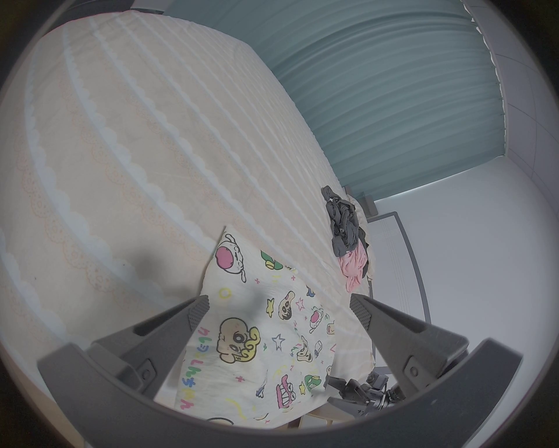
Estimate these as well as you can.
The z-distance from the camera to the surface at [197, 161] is 0.2 m.
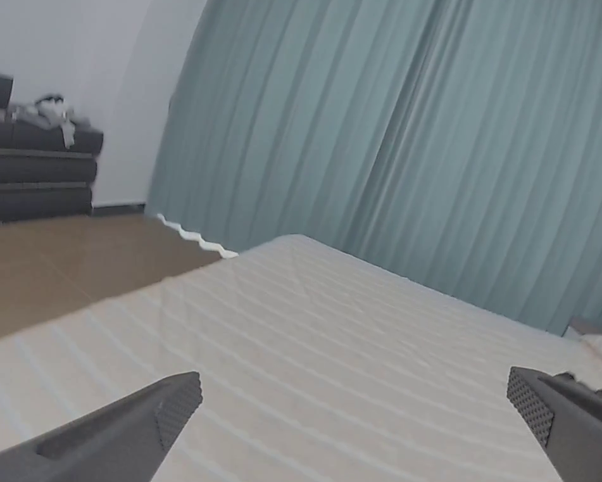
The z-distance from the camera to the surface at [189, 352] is 0.6 m.
